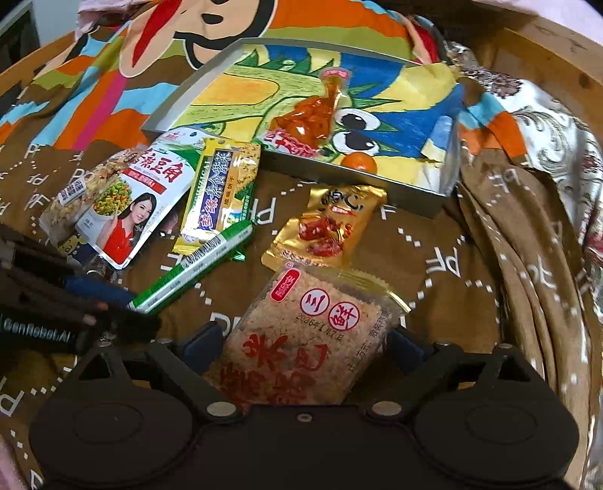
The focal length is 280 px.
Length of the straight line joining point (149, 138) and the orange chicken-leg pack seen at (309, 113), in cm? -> ~20.1 centimetres
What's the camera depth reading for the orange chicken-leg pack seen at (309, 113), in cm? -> Its depth is about 26.2 centimetres.
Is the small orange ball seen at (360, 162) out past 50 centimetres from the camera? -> no
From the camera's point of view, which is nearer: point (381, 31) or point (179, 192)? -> It looks like point (179, 192) is nearer.
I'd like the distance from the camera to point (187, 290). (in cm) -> About 18.1 centimetres.
